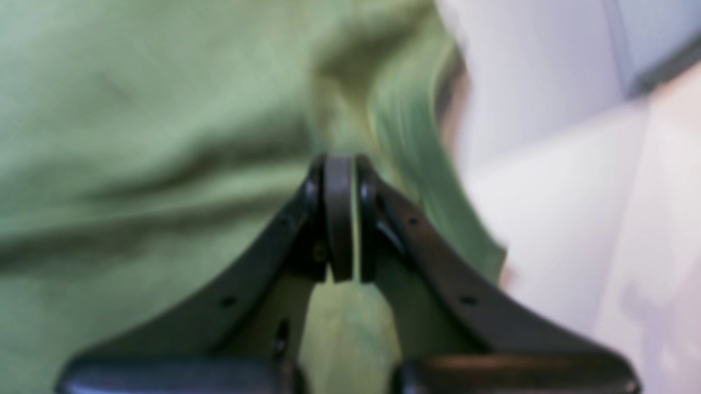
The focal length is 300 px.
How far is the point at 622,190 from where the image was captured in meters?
0.205

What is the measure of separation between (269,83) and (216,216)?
8.0 cm

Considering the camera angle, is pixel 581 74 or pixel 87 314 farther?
pixel 581 74

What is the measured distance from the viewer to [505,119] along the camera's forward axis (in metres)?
0.203

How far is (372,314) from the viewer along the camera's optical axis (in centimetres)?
15.9

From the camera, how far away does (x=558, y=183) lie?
19.7cm

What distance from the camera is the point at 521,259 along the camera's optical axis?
17.9cm

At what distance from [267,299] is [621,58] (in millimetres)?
311

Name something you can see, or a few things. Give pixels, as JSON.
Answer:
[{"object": "t-shirt", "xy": [137, 110]}]

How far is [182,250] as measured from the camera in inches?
5.93

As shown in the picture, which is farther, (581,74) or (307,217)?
(581,74)

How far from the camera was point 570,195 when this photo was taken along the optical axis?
19.6cm

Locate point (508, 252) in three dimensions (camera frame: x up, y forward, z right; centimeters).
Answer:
(-3.3, 17.8, 9.3)

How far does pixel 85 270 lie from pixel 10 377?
5.2 centimetres

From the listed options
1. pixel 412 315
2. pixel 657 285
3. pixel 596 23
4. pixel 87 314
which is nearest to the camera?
pixel 412 315

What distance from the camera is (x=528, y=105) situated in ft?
0.686

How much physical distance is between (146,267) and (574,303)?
0.776ft

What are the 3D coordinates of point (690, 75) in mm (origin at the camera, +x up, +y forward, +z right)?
(105, 250, 290)
